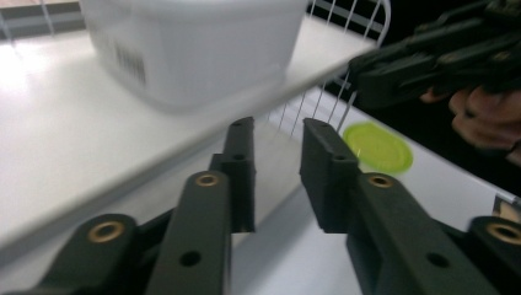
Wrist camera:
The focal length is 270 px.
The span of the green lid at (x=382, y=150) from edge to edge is 0.107 m.
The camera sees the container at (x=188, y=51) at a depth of 0.135 m.
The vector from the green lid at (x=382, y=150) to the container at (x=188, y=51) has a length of 0.360 m.
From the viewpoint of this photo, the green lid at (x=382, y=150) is 0.410 m away.
